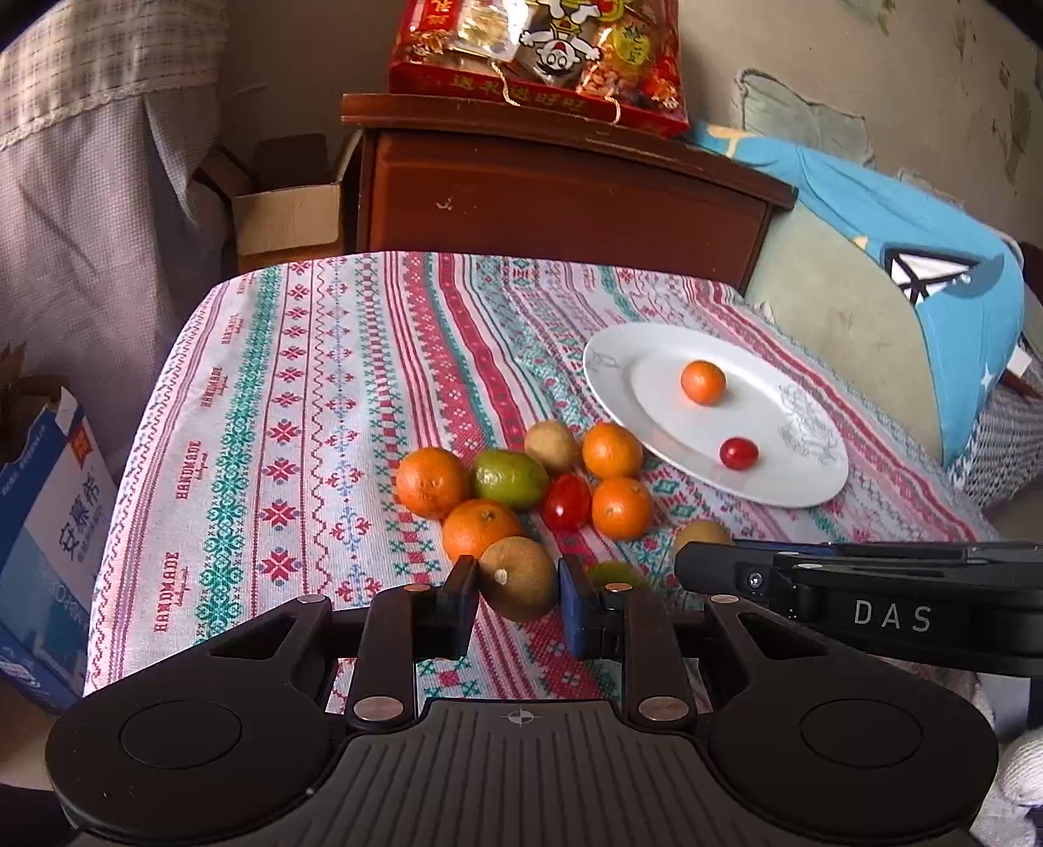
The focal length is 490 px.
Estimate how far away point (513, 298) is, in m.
0.403
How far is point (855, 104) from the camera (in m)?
0.720
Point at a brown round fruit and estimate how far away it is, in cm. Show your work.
Pixel: (517, 576)
Opposite edges: (514, 536), (522, 623)
Size in the image = √((522 − 514)² + (623 − 536)²) = 87 px
Physical size ≈ 2.7 cm
Distance = focal length × physical size / size in the image = 490 × 2.7 / 87 = 15.2 cm
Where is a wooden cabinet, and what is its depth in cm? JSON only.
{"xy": [560, 195], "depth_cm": 40.7}
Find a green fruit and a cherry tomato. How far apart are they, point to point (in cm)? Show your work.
Green fruit: at (510, 477), depth ≈ 21.4 cm
Cherry tomato: at (565, 500), depth ≈ 21.8 cm
Offset across the image ≈ 2.7 cm
Depth offset = 21.8 − 21.4 = 0.4 cm
Straight-line distance = √(offset across the image² + depth offset²) = √(2.7² + 0.4²) = 2.7 cm
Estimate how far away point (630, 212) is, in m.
0.438
